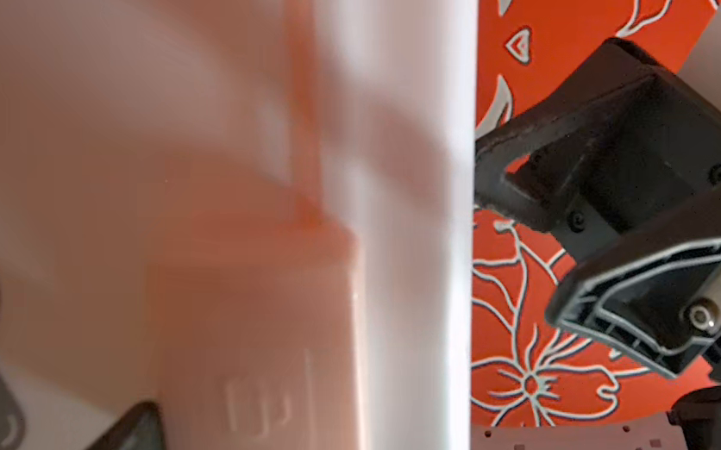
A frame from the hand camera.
nearer the camera, the spot at pixel (122, 360) or the spot at pixel (386, 77):
The spot at pixel (386, 77).
the spot at pixel (578, 133) distance from viewpoint:
18.3 cm.
viewer distance to the spot at pixel (354, 45):
8.3 cm.
the spot at pixel (181, 111) depth (from camera):
9.2 cm.
dist the spot at pixel (122, 360) to the spot at pixel (181, 111):
4.4 cm.
